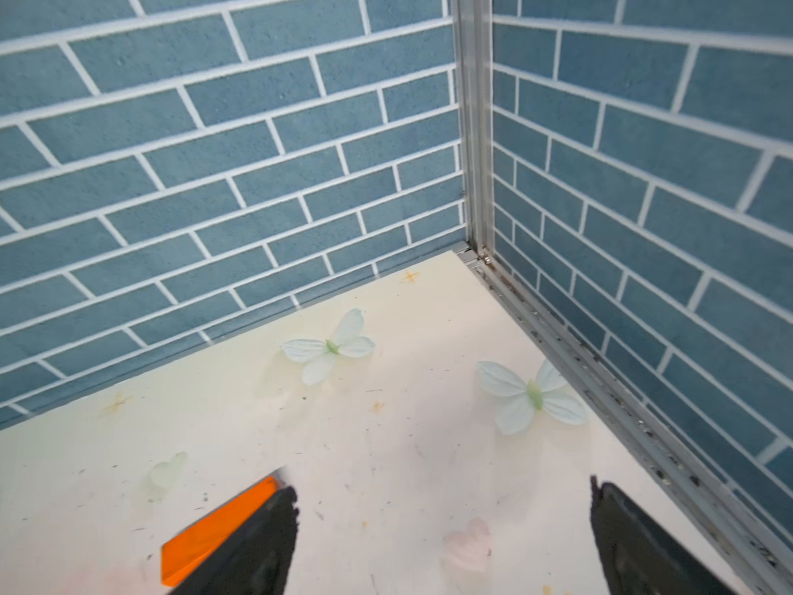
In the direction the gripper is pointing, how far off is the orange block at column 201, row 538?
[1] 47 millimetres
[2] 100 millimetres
2
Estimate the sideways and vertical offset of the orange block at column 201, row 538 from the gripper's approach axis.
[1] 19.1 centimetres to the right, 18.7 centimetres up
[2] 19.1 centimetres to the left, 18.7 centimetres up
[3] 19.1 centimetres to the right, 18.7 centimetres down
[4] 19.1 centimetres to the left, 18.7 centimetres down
4
